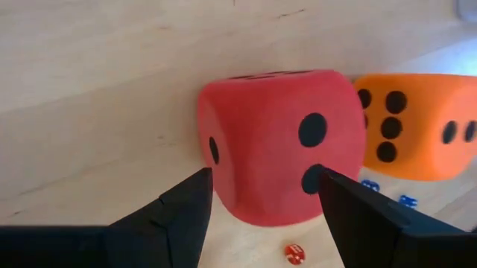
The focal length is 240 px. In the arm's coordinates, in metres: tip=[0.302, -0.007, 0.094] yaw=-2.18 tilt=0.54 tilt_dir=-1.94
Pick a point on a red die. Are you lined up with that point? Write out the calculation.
Red die: at (279, 149)
Spot straight below the gripper: (244, 167)
Offset right in the image ≈ 0.018 m
Offset up in the image ≈ 0.009 m
Image right, in the arm's axes = (cos(yaw), sin(yaw)) = (cos(-2.18), sin(-2.18)) = (-0.572, -0.820)
Image up, in the arm's axes = (-sin(yaw), cos(yaw)) = (0.820, -0.572)
Move = offset right × image right + offset up × image up = 0.018 × (-0.572, -0.820) + 0.009 × (0.820, -0.572) = (-0.003, -0.020) m
Target = tip + move = (0.302, -0.007) + (-0.003, -0.020) = (0.299, -0.027) m
Distance to move = √((-0.003)² + (-0.020)²) = 0.02022 m
Lined up (within 0.02 m)? 0.02022 ≥ 0.02, so no
